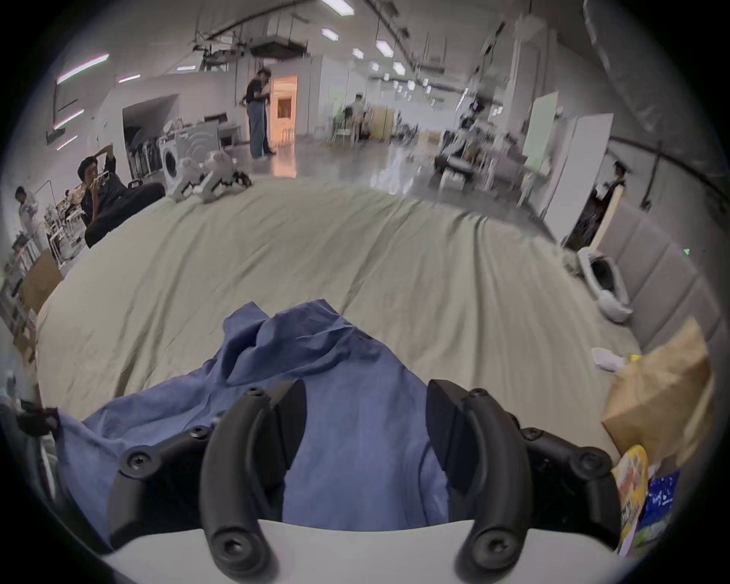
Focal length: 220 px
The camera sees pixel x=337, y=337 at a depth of 26.0 cm.
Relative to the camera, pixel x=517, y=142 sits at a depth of 332.9 cm.
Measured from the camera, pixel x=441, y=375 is 25.2 cm away.
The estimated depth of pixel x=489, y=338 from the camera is 29.9 cm.
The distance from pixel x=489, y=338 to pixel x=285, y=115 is 778.6 cm.
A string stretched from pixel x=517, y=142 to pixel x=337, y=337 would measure 581.5 cm.
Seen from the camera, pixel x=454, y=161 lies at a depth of 299.6 cm.
